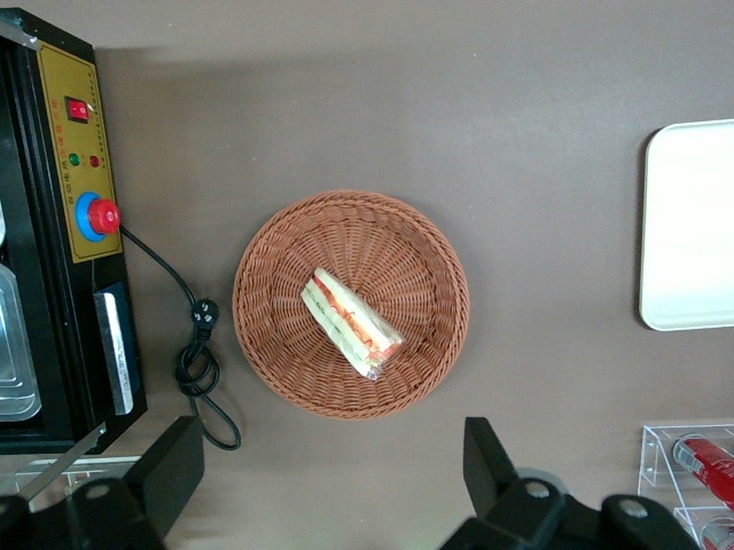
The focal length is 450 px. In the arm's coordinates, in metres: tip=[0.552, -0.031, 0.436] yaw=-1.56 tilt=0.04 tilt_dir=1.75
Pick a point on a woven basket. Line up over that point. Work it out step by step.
Woven basket: at (365, 237)
Going straight down, the gripper lands at: (371, 265)
Gap right in the picture ≈ -0.008 m
Gap up in the picture ≈ 0.037 m
Picture right, in the arm's axes = (cos(yaw), sin(yaw)) = (cos(-1.56), sin(-1.56)) = (0.011, -1.000)
Picture up, in the arm's axes = (-sin(yaw), cos(yaw)) = (1.000, 0.011)
Move = gap right × picture right + gap up × picture up = -0.008 × (0.011, -1.000) + 0.037 × (1.000, 0.011) = (0.037, 0.008) m
Goal = tip + move = (0.552, -0.031) + (0.037, 0.008) = (0.589, -0.023) m
Distance to move = √(0.037² + 0.008²) = 0.038 m
Lined up before the move (within 0.02 m)? 0.038 ≥ 0.02, so no
